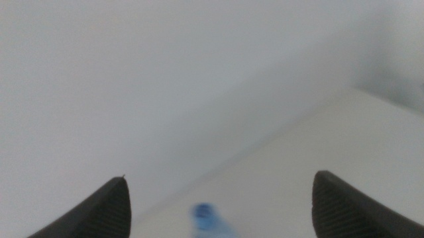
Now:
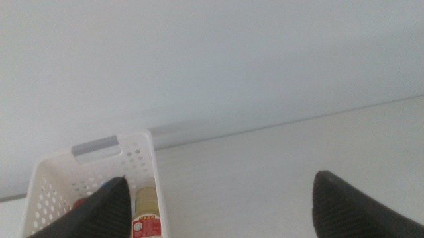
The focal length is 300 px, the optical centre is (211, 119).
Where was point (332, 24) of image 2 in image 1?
[166, 97]
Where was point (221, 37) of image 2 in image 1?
[52, 142]
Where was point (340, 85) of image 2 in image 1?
[199, 143]
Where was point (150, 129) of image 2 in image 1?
out of view
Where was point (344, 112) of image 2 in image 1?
[213, 163]
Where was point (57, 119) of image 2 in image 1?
out of view
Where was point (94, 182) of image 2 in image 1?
out of view
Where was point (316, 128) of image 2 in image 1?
[191, 189]
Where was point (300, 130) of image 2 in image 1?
[177, 196]
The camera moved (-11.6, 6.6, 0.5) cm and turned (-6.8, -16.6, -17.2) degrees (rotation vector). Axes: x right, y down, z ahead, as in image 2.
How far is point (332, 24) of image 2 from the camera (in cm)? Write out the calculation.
Same point in image 1: (166, 97)
Lens distortion: small
Corrected for the turn = (166, 97) rotated by (6.8, 16.6, 17.2) degrees = (266, 61)
Shift in x = 266 - 332 = -66 px
Pixels from centre = 266 - 211 = 55 px
Depth = (focal length · move right - pixels from centre · move ahead) / shift = (300 · (-11.6) - 55 · 0.5) / (-66) = (-3480 - 27.5) / (-66) = -3507.5 / (-66) = 53.1 cm
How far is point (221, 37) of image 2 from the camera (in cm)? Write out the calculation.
Same point in image 1: (52, 142)
Lens distortion: small
Corrected for the turn = (52, 142) rotated by (6.8, 16.6, 17.2) degrees = (155, 75)
Shift in x = 155 - 221 = -66 px
Pixels from centre = 155 - 211 = -56 px
Depth = (focal length · move right - pixels from centre · move ahead) / shift = (300 · (-11.6) - (-56) · 0.5) / (-66) = (-3480 - (-28)) / (-66) = -3452 / (-66) = 52.3 cm
